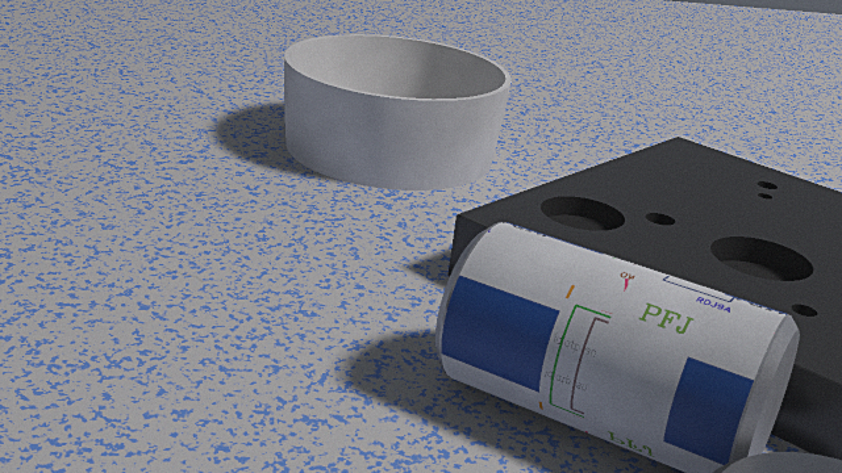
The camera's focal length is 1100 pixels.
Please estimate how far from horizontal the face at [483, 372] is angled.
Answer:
About 69°.
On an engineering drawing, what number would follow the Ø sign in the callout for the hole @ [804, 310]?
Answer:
About 11 mm.
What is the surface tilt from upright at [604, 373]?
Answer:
About 12°.
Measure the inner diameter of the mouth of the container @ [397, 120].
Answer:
About 130 mm.
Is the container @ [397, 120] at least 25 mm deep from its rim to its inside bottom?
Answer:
Yes.
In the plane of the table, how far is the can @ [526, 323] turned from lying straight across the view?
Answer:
About 30°.
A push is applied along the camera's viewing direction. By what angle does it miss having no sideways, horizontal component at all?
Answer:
About 66°.
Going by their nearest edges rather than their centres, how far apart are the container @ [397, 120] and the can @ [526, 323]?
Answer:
About 166 mm.
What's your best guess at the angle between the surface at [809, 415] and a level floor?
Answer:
About 90°.
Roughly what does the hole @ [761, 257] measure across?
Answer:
About 47 mm.
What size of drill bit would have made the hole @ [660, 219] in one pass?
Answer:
About 15 mm.
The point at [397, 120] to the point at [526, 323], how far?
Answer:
About 235 mm.
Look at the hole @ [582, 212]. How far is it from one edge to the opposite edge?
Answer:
About 42 mm.
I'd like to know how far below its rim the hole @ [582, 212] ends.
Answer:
About 10 mm.
